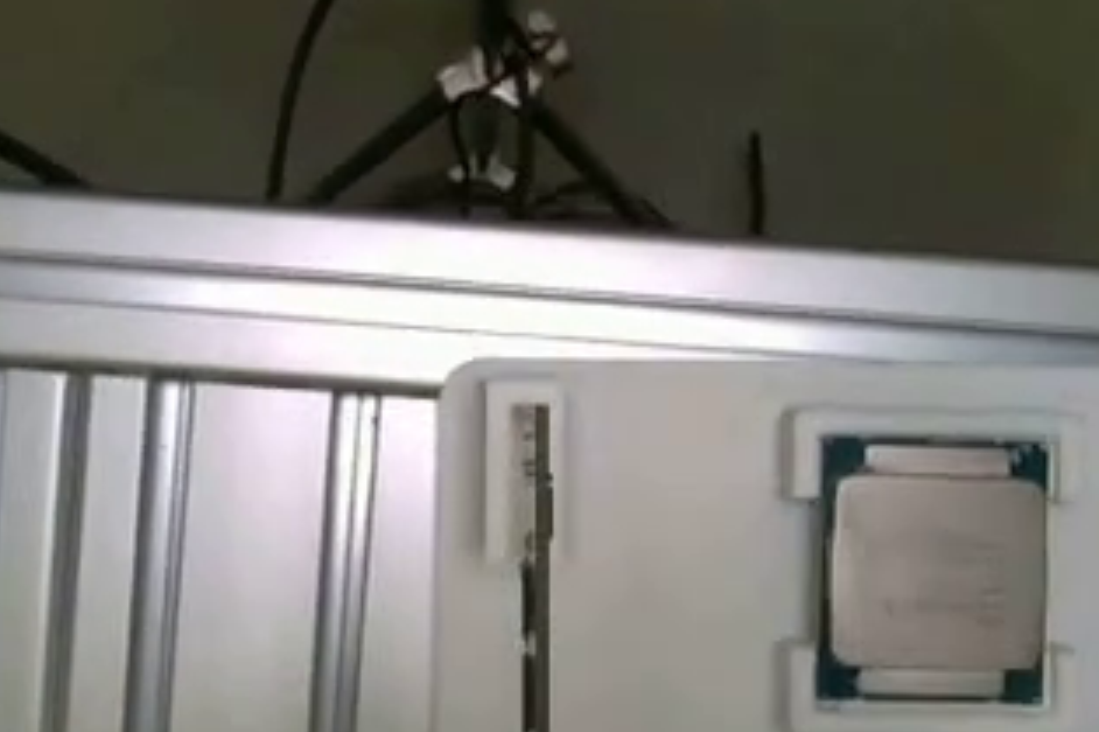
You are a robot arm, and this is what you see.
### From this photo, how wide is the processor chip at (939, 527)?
Around 4.3 cm across.

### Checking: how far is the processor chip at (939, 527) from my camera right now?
Estimated at 27.0 cm.

